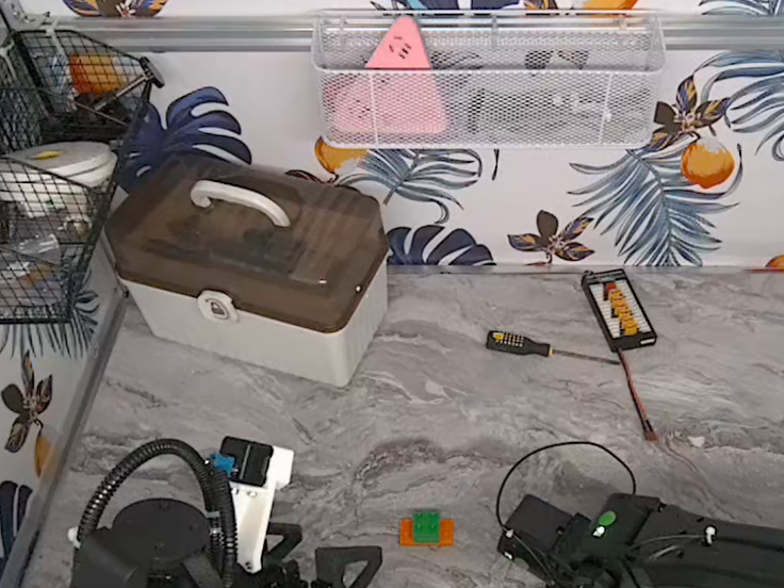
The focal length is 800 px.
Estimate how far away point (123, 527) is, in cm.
47.5
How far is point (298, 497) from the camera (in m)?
0.987
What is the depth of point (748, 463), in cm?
102.2
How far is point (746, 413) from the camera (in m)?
1.073
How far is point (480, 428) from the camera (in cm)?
105.4
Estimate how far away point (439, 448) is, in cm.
103.4
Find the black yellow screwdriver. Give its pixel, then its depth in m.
(495, 338), 1.119 m
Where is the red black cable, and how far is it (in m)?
(648, 428), 1.050 m
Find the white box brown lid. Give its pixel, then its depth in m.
(277, 267), 0.942 m
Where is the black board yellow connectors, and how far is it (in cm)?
(613, 297), 118.1 cm
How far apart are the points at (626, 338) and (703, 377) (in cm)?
11.9
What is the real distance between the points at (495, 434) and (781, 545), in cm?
53.7
